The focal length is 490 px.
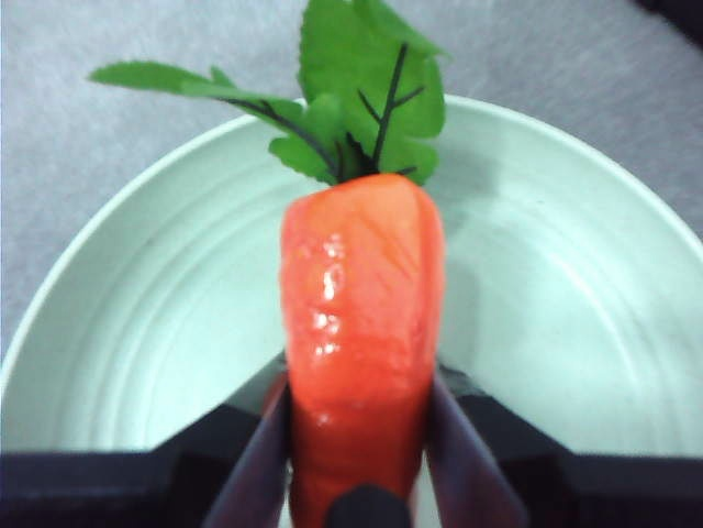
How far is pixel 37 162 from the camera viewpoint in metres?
0.191

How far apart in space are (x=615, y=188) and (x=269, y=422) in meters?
0.121

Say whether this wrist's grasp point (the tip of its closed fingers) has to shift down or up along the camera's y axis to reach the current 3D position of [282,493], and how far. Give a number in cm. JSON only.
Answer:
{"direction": "down", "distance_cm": 2.5}

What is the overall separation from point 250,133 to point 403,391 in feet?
0.318

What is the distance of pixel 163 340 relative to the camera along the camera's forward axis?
0.528ft

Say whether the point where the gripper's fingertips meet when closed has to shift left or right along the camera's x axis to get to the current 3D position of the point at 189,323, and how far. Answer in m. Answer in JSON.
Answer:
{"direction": "left", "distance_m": 0.056}

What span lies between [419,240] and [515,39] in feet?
0.470

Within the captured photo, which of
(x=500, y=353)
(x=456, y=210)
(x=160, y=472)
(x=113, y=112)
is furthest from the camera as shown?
(x=113, y=112)

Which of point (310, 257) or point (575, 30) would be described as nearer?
point (310, 257)

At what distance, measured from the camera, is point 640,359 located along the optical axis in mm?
150

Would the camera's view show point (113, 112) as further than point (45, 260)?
Yes

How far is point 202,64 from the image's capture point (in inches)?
8.15

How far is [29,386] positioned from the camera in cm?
13.6

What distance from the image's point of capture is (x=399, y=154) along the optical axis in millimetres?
127

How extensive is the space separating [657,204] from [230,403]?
0.423ft

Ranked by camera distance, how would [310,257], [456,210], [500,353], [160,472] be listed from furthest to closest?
1. [456,210]
2. [500,353]
3. [310,257]
4. [160,472]

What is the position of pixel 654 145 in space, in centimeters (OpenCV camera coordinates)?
(10.7, -4.3, 18.2)

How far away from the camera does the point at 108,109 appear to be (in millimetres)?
200

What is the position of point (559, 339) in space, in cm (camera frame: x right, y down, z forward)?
(6.2, 2.4, 15.4)

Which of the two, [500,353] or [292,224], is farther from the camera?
[500,353]

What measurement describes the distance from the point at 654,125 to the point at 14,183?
0.241m

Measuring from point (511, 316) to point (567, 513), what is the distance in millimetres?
103

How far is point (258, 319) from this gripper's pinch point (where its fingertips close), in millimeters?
44

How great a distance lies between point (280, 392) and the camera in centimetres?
10.3

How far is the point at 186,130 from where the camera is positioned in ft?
0.637

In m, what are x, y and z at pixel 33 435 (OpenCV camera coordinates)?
(-0.089, 0.047, 0.134)

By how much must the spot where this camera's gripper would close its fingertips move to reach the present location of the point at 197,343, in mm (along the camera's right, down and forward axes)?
(-52, 0, 26)
